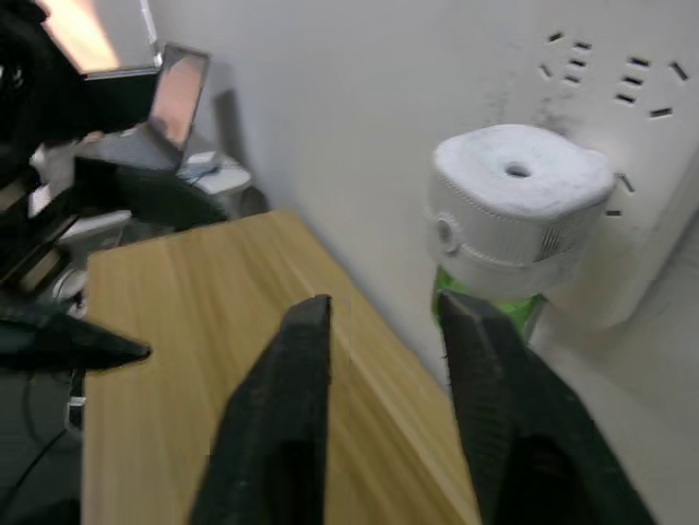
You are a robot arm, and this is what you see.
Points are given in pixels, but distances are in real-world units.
* **straight-line distance the point at x=155, y=403 to the point at x=453, y=16:** 15 inches
* **the point at x=73, y=209 distance to camera:** 7 inches
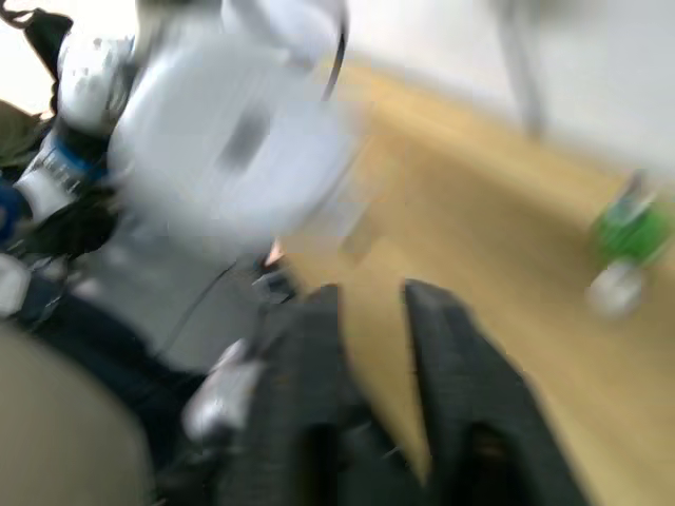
* **straight-line distance the point at x=475, y=141 to the point at x=84, y=74:** 14 inches
* **the point at x=651, y=253 distance to camera:** 12 inches
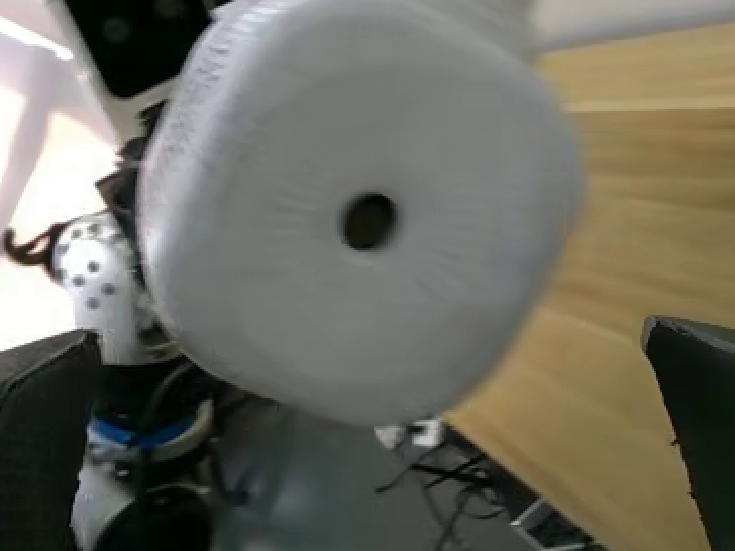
* **straight-line distance the point at x=124, y=315 to the point at x=219, y=77:** 9 inches
* **the point at x=602, y=537 distance to camera:** 16 inches
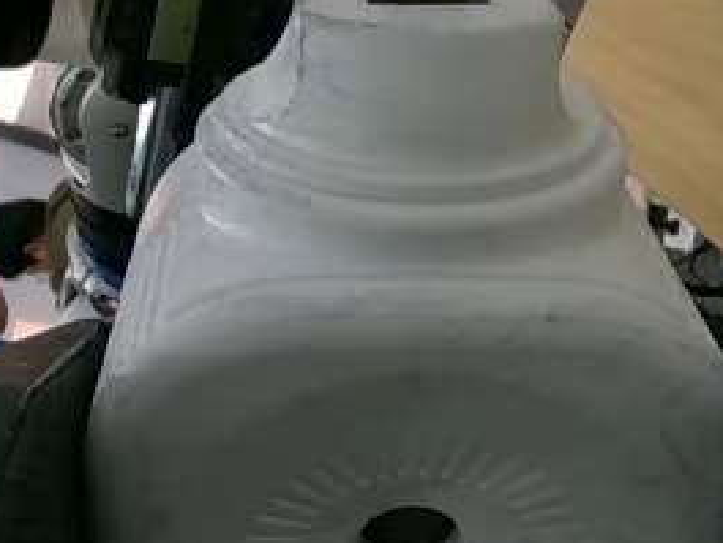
* **the point at x=426, y=287 distance to camera:** 3 inches
